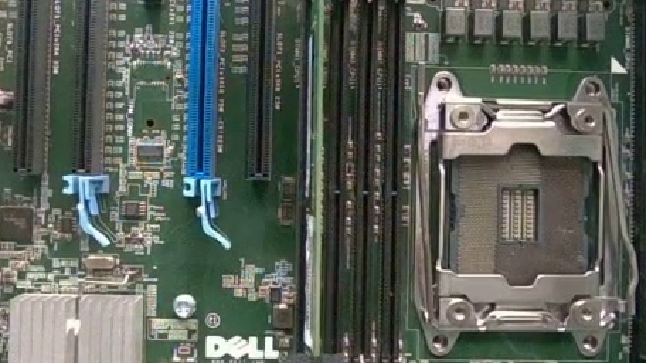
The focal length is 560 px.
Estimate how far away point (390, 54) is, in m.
0.202
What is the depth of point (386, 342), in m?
0.199
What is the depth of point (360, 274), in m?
0.200
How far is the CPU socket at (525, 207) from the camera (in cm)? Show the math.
Actual size ≈ 8.3 cm
Edge pixels: (524, 330), (526, 100)
Apparent size = √((526 - 524)² + (330 - 100)²) = 230 px
Distance = focal length × actual size / apparent size = 560 × 8.3 / 230 = 20.2 cm
